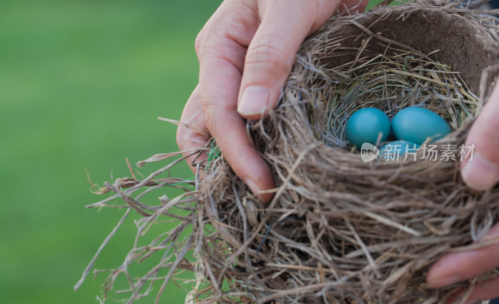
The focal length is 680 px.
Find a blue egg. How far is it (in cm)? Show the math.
Position in the image: (418, 125)
Edge pixels: (392, 123), (450, 128)
Apparent size = √((450 - 392)² + (128 - 123)²) = 58 px
Actual size ≈ 2.8 cm
Distance = focal length · actual size / apparent size = 680 · 2.8 / 58 = 32.8 cm
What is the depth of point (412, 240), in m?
0.255
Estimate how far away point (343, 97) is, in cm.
35.3
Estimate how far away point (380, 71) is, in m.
0.349
